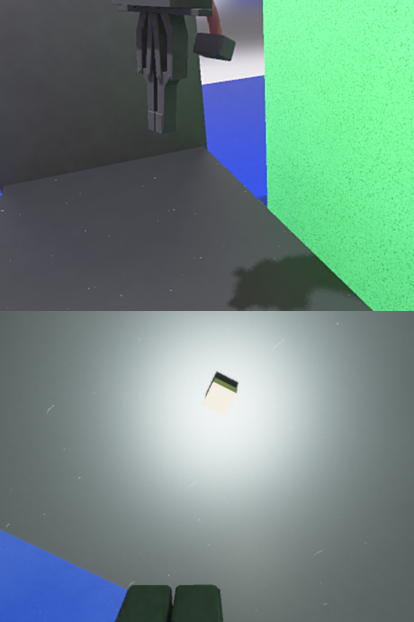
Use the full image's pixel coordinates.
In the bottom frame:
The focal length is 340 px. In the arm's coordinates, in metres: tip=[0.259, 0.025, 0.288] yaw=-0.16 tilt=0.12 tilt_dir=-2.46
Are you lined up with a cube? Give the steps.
Cube: at (220, 397)
Where the gripper would land: (223, 392)
Error right in the image ≈ -0.003 m
Error up in the image ≈ -0.004 m
Image right, in the arm's axes = (cos(yaw), sin(yaw)) = (cos(-0.16), sin(-0.16)) = (0.987, -0.159)
Image up, in the arm's axes = (-sin(yaw), cos(yaw)) = (0.159, 0.987)
Move = error right × image right + error up × image up = -0.003 × (0.987, -0.159) + (-0.004) × (0.159, 0.987) = (-0.004, -0.003) m
Goal = tip + move = (0.259, 0.025) + (-0.004, -0.003) = (0.255, 0.022) m
Distance to move = √((-0.004)² + (-0.003)²) = 0.005 m
Lined up (within 0.02 m)? 0.005 < 0.02, so yes
